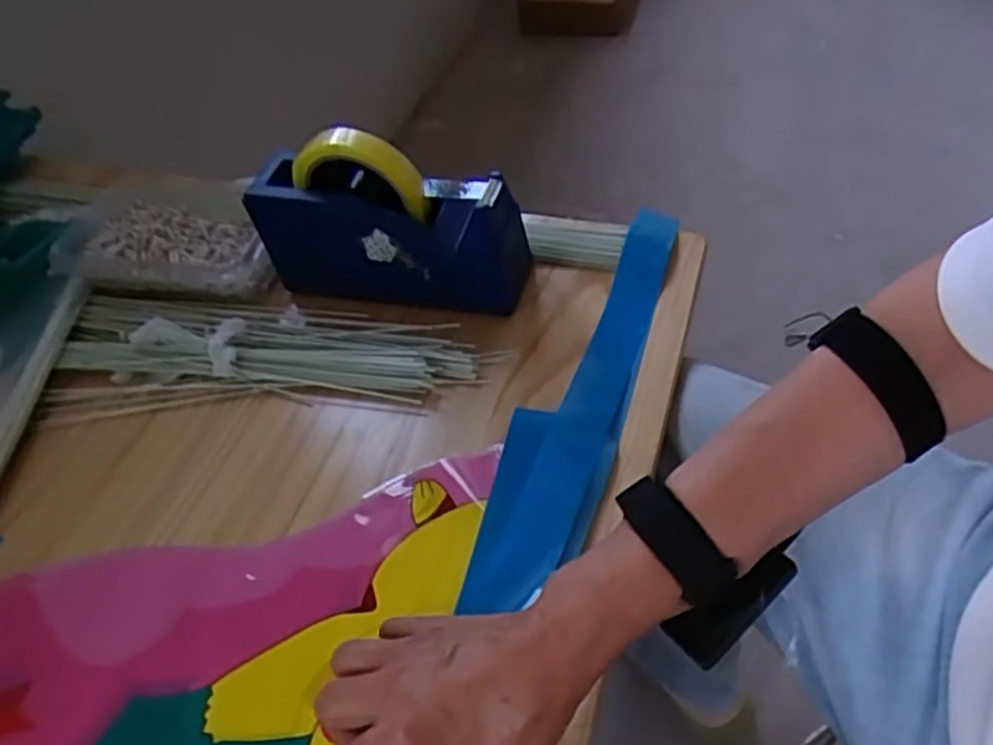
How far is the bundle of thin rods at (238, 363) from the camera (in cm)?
55.7
